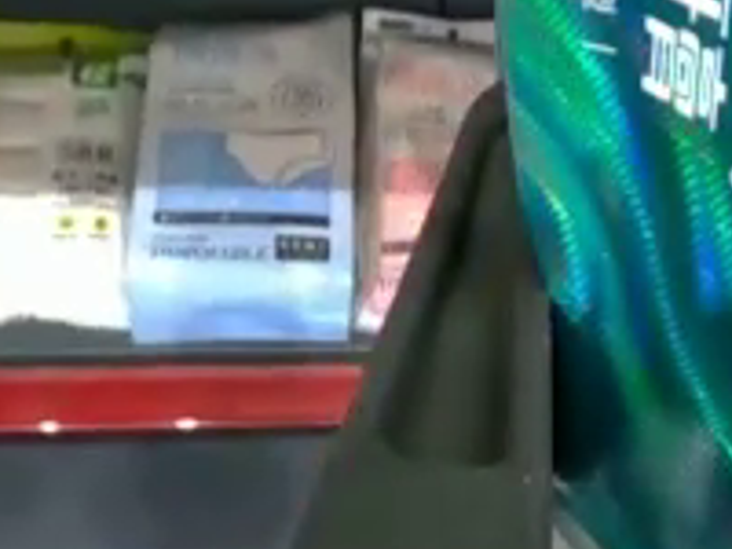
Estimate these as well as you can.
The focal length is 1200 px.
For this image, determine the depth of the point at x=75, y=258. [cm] ~70.7cm
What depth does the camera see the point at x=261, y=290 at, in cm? ~68.3cm
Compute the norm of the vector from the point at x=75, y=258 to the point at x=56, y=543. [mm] ~438mm
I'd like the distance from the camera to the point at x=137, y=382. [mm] ~709mm
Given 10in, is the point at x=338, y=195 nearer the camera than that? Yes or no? no
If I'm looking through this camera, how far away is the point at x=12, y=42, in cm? ~77.8cm
